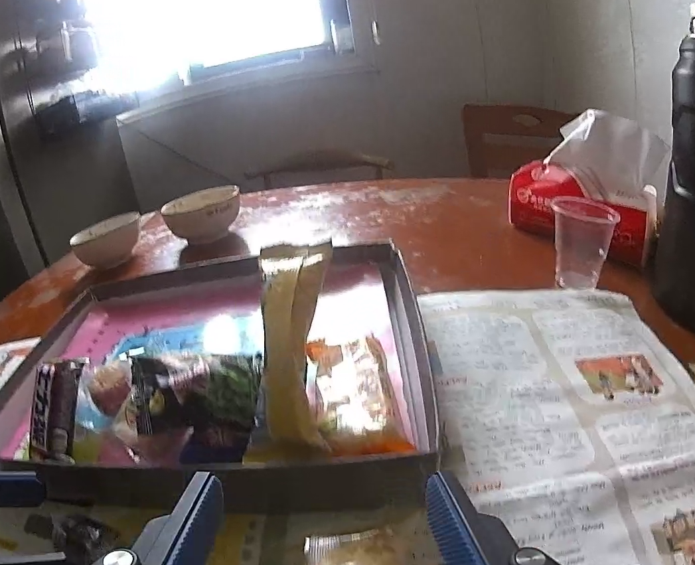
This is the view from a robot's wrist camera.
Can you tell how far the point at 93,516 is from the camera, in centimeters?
16.5 centimeters or so.
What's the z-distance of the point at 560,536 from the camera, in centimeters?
Around 13.9 centimeters.
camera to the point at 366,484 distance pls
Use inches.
Around 6.1 inches.
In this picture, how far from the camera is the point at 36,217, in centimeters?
Around 83.0 centimeters.
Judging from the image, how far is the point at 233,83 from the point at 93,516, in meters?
1.375 meters or so.
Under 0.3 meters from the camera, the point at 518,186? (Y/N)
N
